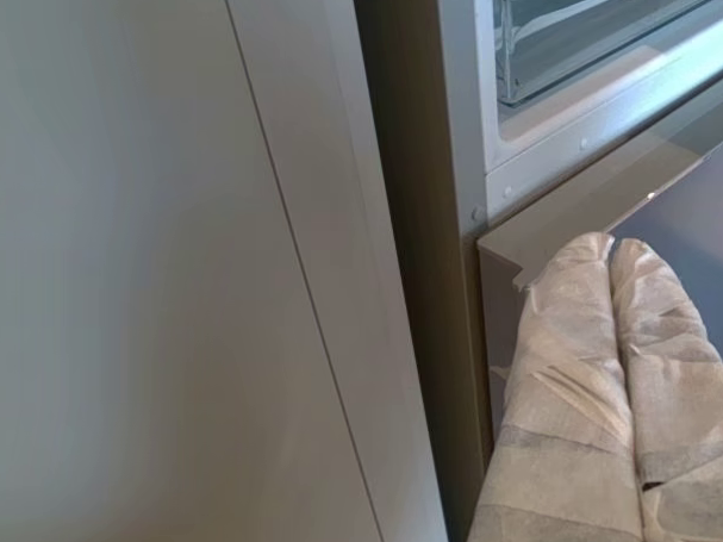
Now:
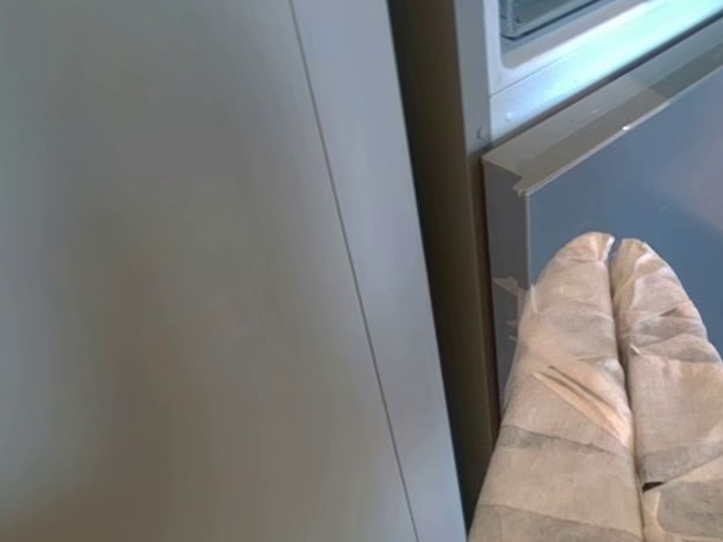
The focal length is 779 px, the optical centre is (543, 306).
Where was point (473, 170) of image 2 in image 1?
[467, 256]
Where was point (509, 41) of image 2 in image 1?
[507, 108]
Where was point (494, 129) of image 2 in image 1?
[491, 208]
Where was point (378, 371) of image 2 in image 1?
[361, 470]
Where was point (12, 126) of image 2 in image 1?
out of view
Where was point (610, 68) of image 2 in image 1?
[621, 129]
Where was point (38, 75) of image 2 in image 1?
out of view
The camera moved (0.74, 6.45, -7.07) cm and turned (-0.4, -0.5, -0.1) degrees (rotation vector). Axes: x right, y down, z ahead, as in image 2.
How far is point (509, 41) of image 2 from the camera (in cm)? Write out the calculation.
In image 1: (507, 108)
Lens distortion: small
Corrected for the turn = (507, 108) rotated by (0.4, 0.5, 0.1) degrees = (514, 102)
Shift in y = 102 - 41 = 61 px
Pixels from centre = 102 - 306 = -204 px
Depth = (focal length * move down - pixels from centre * move ahead) / shift = (779 * 6.45 - (-204) * (-7.07)) / 61 = (5024.55 - 1442.28) / 61 = 3582.27 / 61 = 58.7 cm
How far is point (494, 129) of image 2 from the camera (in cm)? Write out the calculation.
In image 1: (491, 208)
Lens distortion: small
Corrected for the turn = (491, 208) rotated by (0.4, 0.5, 0.1) degrees = (498, 202)
Shift in y = 202 - 129 = 73 px
Pixels from centre = 202 - 306 = -104 px
Depth = (focal length * move down - pixels from centre * move ahead) / shift = (779 * 6.45 - (-104) * (-7.07)) / 73 = (5024.55 - 735.28) / 73 = 4289.27 / 73 = 58.8 cm
